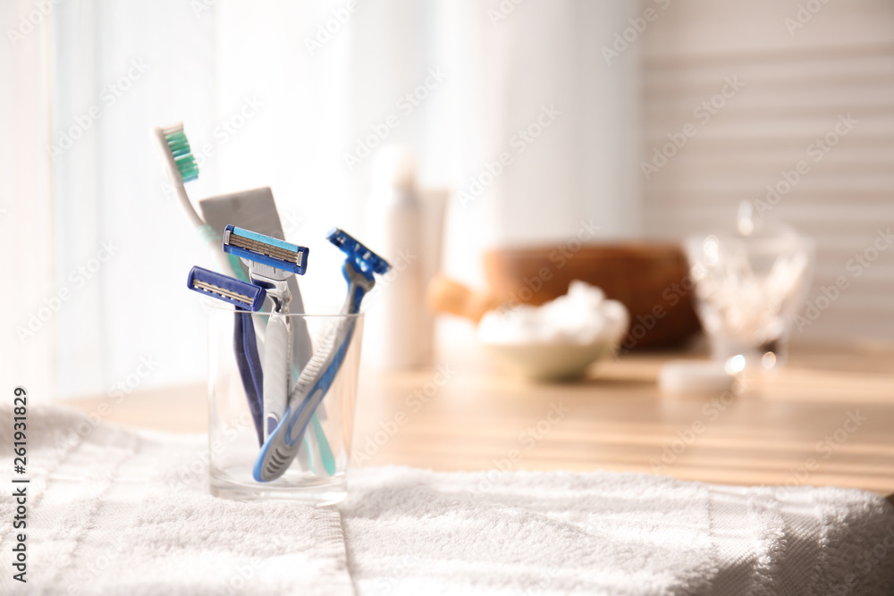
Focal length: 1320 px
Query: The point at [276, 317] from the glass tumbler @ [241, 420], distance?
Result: Roughly 2.2 inches.
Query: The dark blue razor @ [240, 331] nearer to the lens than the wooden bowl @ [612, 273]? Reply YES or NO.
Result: YES.
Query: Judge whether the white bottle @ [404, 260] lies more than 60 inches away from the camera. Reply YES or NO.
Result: NO.
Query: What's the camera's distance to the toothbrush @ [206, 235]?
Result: Roughly 24.8 inches.
